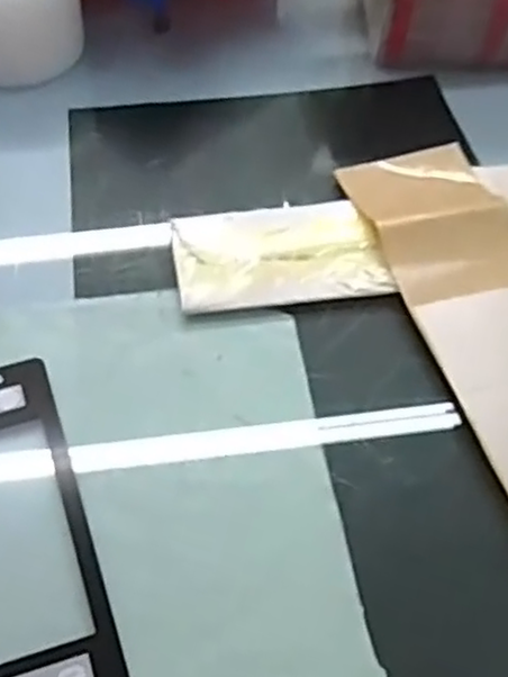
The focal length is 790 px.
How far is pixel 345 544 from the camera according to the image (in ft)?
1.387

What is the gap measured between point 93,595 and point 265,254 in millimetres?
247

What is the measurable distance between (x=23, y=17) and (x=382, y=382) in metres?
0.414

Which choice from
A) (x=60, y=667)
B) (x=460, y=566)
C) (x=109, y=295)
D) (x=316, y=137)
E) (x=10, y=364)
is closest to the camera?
(x=60, y=667)

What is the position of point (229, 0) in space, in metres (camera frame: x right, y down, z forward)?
(-0.023, -0.303, 0.720)

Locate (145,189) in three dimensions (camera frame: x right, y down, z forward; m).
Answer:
(-0.080, -0.109, 0.577)

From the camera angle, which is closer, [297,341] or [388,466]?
[388,466]

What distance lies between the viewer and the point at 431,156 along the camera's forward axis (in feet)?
1.976

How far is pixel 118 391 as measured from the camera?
0.464m

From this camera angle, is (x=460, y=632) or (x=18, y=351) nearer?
(x=460, y=632)

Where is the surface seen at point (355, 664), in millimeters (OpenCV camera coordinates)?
(49, 159, 388)

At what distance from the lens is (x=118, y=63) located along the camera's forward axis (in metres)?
0.691

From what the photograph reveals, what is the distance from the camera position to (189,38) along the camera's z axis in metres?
0.701

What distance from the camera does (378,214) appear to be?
0.548m

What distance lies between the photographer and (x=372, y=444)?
452mm

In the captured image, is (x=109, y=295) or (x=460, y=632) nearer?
(x=460, y=632)

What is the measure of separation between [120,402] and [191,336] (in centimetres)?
6.6

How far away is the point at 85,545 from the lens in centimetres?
40.2

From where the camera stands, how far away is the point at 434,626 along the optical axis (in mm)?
400

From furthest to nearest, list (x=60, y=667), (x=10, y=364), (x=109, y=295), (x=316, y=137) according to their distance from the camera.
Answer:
1. (x=316, y=137)
2. (x=109, y=295)
3. (x=10, y=364)
4. (x=60, y=667)

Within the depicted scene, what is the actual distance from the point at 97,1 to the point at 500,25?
1.059 feet

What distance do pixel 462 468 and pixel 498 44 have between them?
1.220ft

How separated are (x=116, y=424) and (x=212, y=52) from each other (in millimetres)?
400
